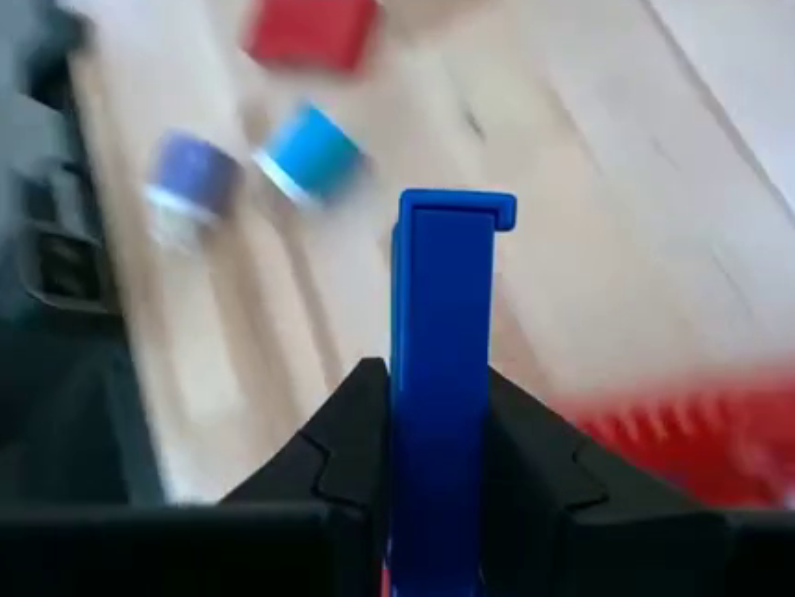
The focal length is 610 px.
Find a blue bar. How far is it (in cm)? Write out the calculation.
Pixel: (443, 373)
Edges: (391, 398), (486, 405)
Apparent size = √((486 − 391)² + (405 − 398)²) = 95 px
Real size ≈ 1.3 cm
Distance from the camera = focal length × real size / apparent size = 610 × 1.3 / 95 = 8.3 cm
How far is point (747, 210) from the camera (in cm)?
19.8
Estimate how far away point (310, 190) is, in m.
0.248
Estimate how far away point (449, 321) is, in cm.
8.2
